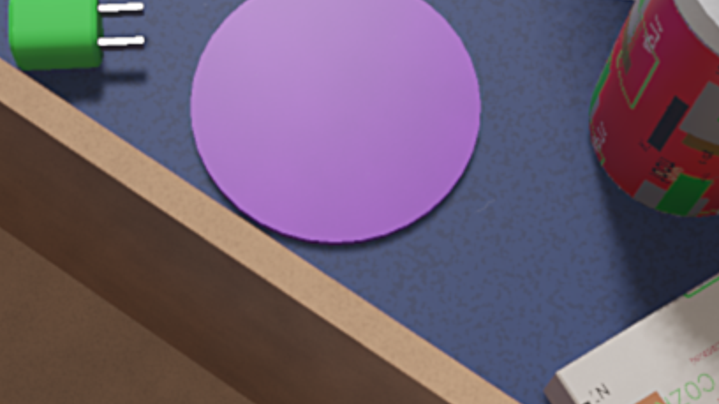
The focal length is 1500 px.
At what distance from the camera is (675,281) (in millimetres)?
503

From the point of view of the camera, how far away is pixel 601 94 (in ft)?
1.618

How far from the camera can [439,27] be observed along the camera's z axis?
0.525m

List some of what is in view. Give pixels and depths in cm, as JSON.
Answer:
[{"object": "coaster", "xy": [335, 108], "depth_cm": 51.4}, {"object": "charger", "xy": [64, 30], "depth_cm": 49.9}]

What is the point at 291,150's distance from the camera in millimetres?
509

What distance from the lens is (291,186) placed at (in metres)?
0.504
